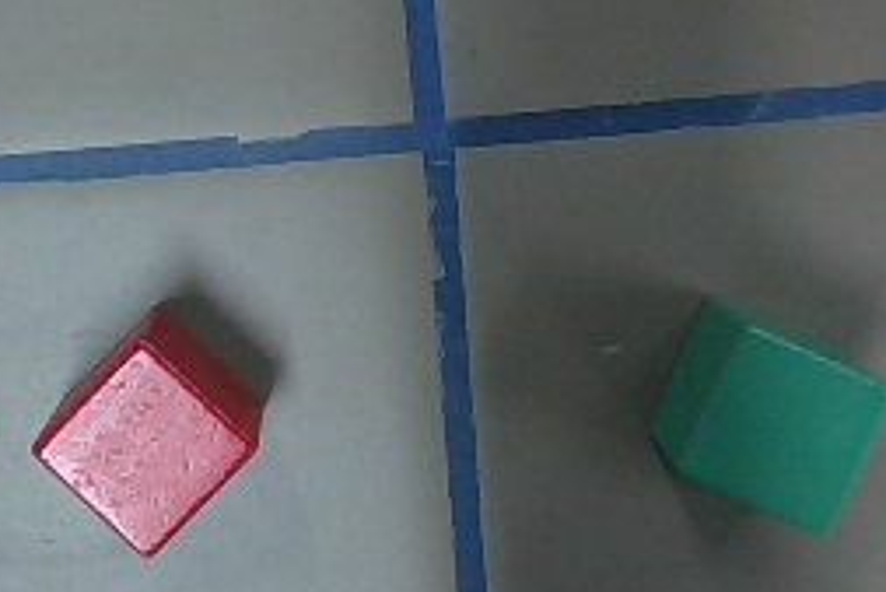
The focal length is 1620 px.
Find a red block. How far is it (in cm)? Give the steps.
Pixel: (159, 425)
Endpoints: (89, 502), (218, 364)
Apparent span = sqrt((218 - 89)^2 + (502 - 364)^2) = 189 px
Physical span ≈ 5.8 cm
Distance from the camera = focal length * physical span / apparent span = 1620 * 5.8 / 189 = 49.7 cm
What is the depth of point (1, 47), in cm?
52.0
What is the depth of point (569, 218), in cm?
52.2
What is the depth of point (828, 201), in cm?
52.0
